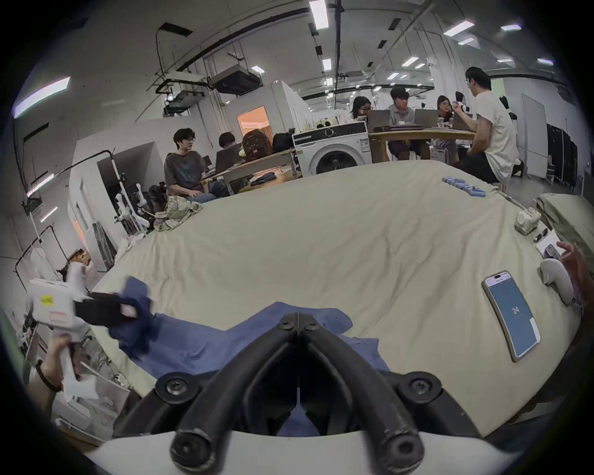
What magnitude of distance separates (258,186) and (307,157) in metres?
0.770

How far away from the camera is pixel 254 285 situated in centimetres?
32.7

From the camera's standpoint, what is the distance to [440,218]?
1.092ft

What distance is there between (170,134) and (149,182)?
5.316 feet

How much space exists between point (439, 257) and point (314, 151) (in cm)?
126.4

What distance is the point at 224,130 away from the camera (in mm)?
5222

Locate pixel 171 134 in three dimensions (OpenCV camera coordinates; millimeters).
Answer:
(-3857, -3187, 3900)

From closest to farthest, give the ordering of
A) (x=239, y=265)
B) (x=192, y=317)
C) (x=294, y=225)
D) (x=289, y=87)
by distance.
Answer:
1. (x=192, y=317)
2. (x=239, y=265)
3. (x=294, y=225)
4. (x=289, y=87)

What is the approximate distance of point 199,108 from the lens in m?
4.502

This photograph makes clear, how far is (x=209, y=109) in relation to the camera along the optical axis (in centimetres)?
459.1

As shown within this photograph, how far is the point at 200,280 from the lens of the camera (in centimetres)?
38.2

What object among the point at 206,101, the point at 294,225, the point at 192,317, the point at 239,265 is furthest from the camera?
the point at 206,101

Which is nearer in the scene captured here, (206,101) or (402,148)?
(402,148)

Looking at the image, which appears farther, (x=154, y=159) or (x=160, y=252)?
(x=154, y=159)

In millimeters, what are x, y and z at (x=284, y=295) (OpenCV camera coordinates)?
(-21, 98, 288)

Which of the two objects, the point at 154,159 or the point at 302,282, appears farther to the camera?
the point at 154,159

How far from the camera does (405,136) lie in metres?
1.044

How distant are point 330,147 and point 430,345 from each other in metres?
1.379

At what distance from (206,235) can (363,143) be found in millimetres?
1253

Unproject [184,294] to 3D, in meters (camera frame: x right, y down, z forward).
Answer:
(-0.265, 0.135, 0.347)

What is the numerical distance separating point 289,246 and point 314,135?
3.778 feet

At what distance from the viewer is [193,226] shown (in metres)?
0.787

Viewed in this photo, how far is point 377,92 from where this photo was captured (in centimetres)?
528.8
